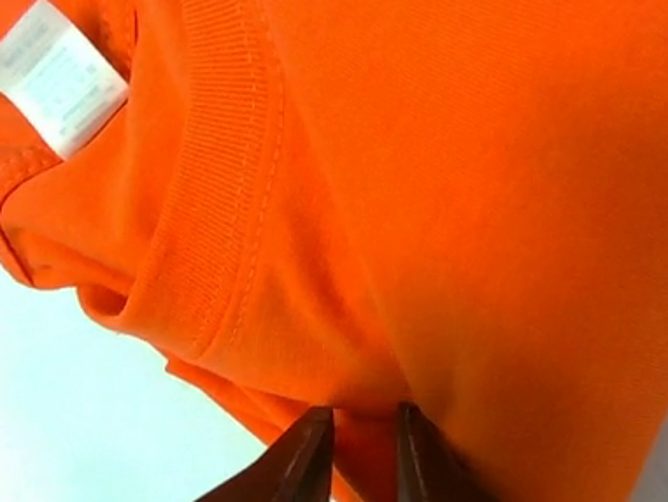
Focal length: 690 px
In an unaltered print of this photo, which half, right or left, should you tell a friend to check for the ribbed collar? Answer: left
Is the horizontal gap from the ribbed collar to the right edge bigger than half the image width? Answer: yes
